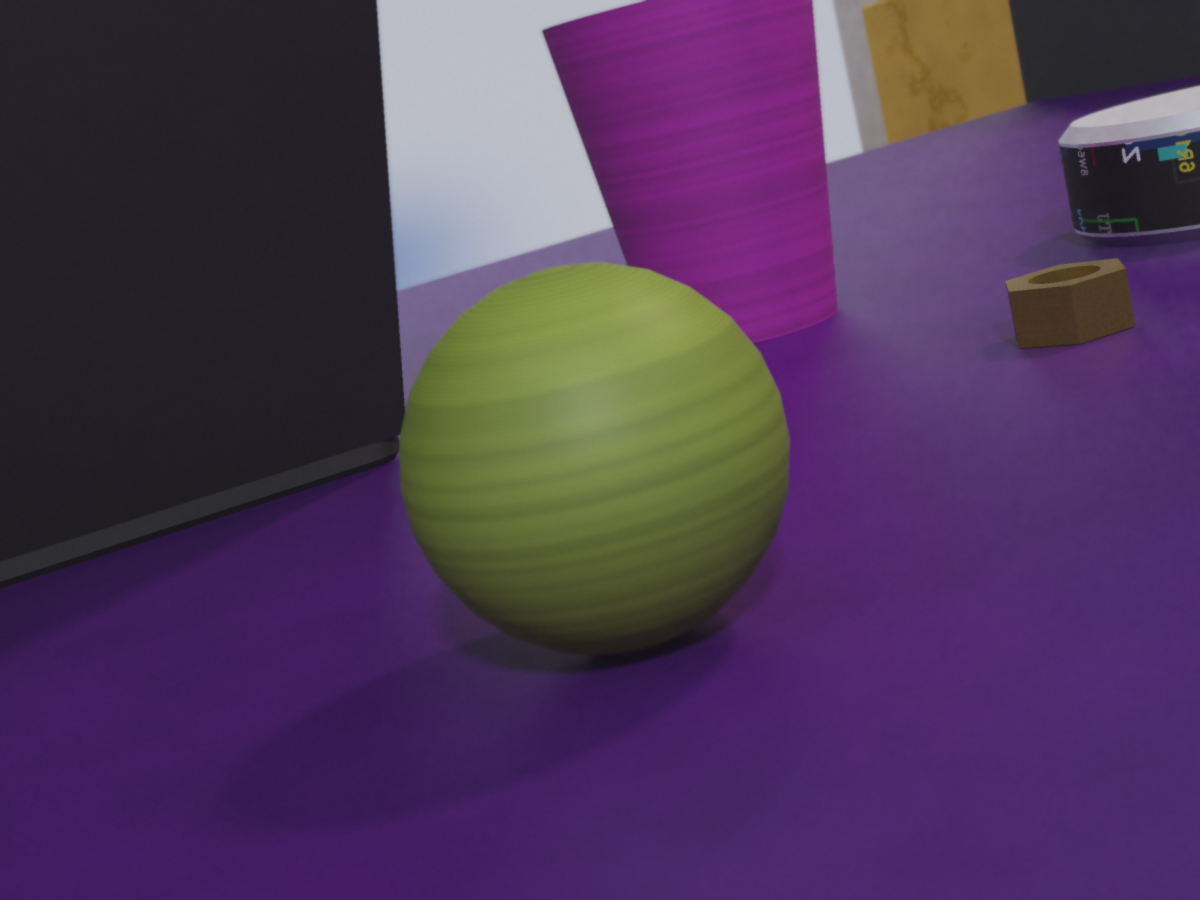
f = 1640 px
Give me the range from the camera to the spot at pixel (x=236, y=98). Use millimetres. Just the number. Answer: 335
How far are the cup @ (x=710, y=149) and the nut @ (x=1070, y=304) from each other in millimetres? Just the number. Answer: 120
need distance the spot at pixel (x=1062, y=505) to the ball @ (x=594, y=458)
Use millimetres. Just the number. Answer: 88
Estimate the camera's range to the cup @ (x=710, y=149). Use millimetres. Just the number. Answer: 443
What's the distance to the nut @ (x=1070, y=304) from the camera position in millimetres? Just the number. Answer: 362
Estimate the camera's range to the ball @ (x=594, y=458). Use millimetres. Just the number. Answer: 211
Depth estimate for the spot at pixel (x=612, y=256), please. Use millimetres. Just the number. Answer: 765
